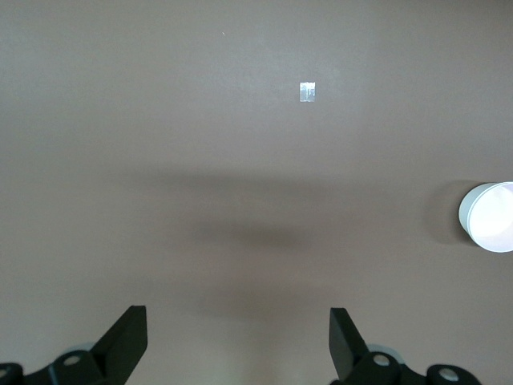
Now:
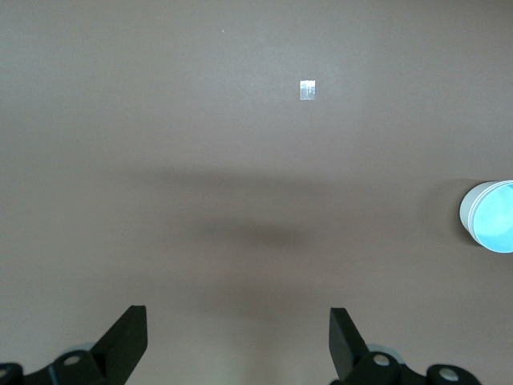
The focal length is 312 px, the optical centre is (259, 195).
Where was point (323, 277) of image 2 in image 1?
[323, 277]
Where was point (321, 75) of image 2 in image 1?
[321, 77]
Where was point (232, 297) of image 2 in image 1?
[232, 297]
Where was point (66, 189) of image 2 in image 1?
[67, 190]
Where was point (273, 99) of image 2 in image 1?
[273, 100]
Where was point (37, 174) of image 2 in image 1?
[37, 175]
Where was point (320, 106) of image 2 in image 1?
[320, 107]
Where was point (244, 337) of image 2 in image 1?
[244, 338]
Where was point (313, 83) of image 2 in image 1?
[312, 85]
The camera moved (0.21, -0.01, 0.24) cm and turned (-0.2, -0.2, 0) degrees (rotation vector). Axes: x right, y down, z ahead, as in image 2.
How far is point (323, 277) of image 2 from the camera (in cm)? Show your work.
Same point in image 1: (323, 277)
Lens distortion: small
Without the rotation = (323, 277) rotated by (0.2, 0.2, 0) degrees = (324, 276)
Disparity in x = 324 - 323 = 1 px, too small to triangulate
Estimated depth ≈ 58.4 cm
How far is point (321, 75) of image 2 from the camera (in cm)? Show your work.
Same point in image 1: (321, 77)
Lens distortion: small
Without the rotation = (321, 77) rotated by (0.2, 0.2, 0) degrees = (322, 76)
Disparity in x = 322 - 321 = 1 px, too small to triangulate
Estimated depth ≈ 49.3 cm
